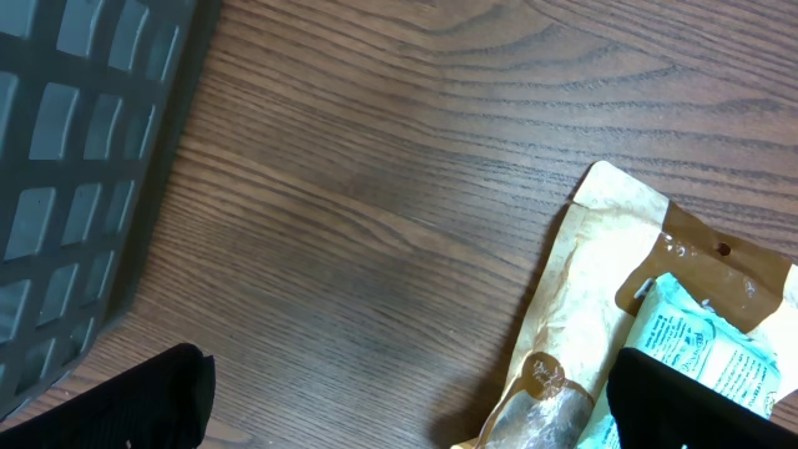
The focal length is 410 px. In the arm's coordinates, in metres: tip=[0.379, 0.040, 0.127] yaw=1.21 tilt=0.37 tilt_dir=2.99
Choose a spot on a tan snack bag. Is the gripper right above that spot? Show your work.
Tan snack bag: at (630, 238)
Spot straight below the gripper: (419, 261)
Gap right in the picture ≈ 0.107 m
Gap up in the picture ≈ 0.018 m
Picture right, in the arm's axes = (cos(yaw), sin(yaw)) = (cos(1.21), sin(1.21)) = (0.353, 0.936)
Picture up, in the arm's axes = (-sin(yaw), cos(yaw)) = (-0.936, 0.353)
Move = gap right * picture right + gap up * picture up = 0.107 * (0.353, 0.936) + 0.018 * (-0.936, 0.353) = (0.021, 0.107) m
Goal = tip + move = (0.379, 0.040) + (0.021, 0.107) = (0.400, 0.147) m
Length of the move = sqrt(0.021^2 + 0.107^2) = 0.109 m
Lined up (within 0.02 m)? 0.109 >= 0.02, so no
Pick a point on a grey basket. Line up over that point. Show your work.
Grey basket: at (90, 50)
Spot straight below the gripper: (419, 261)
Gap right in the picture ≈ -0.113 m
Gap up in the picture ≈ 0.089 m
Picture right, in the arm's axes = (cos(yaw), sin(yaw)) = (cos(1.21), sin(1.21)) = (0.353, 0.936)
Picture up, in the arm's axes = (-sin(yaw), cos(yaw)) = (-0.936, 0.353)
Move = gap right * picture right + gap up * picture up = -0.113 * (0.353, 0.936) + 0.089 * (-0.936, 0.353) = (-0.123, -0.074) m
Goal = tip + move = (0.379, 0.040) + (-0.123, -0.074) = (0.256, -0.034) m
Length of the move = sqrt((-0.123)^2 + (-0.074)^2) = 0.144 m
Already lined up (within 0.02 m)? 0.144 >= 0.02, so no
